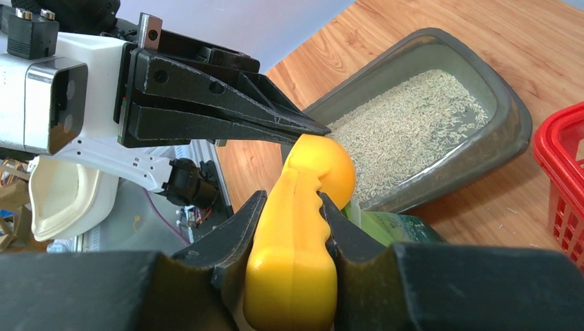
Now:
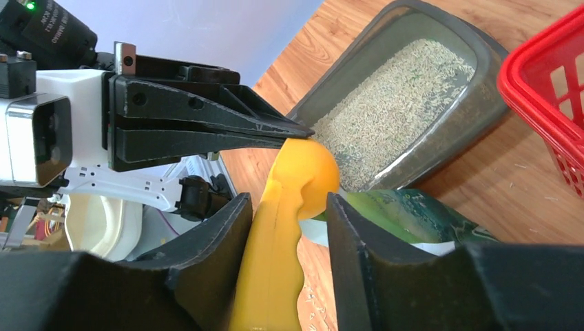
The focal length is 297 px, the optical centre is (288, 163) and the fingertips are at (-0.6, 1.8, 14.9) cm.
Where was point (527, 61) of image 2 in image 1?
[569, 127]
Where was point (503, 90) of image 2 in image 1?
[537, 145]
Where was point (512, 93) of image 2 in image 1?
[546, 149]
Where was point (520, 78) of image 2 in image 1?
[557, 139]
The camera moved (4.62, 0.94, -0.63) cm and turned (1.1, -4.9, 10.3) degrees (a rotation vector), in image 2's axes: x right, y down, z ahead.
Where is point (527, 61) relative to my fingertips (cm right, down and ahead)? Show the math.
Same point in image 1: (569, 127)
Lens distortion: small
With the camera's turn undone = (569, 127) rotated by (-1.1, 4.9, -10.3) degrees = (608, 73)
Disparity in x = 608 - 527 = 81 px
Pixels from centre = 608 - 288 = 320 px
Depth = (focal length · move right - pixels from centre · move ahead) / disparity = (297 · 4.62 - 320 · (-0.63)) / 81 = (1372.14 - (-201.6)) / 81 = 1573.74 / 81 = 19.4 cm
Right of the camera ≈ 15.8 cm
Down from the camera ≈ -6.8 cm
Offset = (right, down, depth) - fingertips = (15.8, -6.8, 19.4) - (-0.6, 1.8, 14.9) = (16.4, -8.6, 4.5) cm
Between the fingers? no
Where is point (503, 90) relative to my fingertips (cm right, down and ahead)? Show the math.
Same point in image 1: (537, 145)
Lens distortion: small
With the camera's turn undone = (537, 145) rotated by (-1.1, 4.9, -10.3) degrees = (575, 99)
Disparity in x = 575 - 503 = 72 px
Pixels from centre = 575 - 288 = 287 px
Depth = (focal length · move right - pixels from centre · move ahead) / disparity = (297 · 4.62 - 287 · (-0.63)) / 72 = (1372.14 - (-180.81)) / 72 = 1552.95 / 72 = 21.6 cm
Right of the camera ≈ 15.9 cm
Down from the camera ≈ -5.4 cm
Offset = (right, down, depth) - fingertips = (15.9, -5.4, 21.6) - (-0.6, 1.8, 14.9) = (16.5, -7.2, 6.7) cm
Between the fingers? no
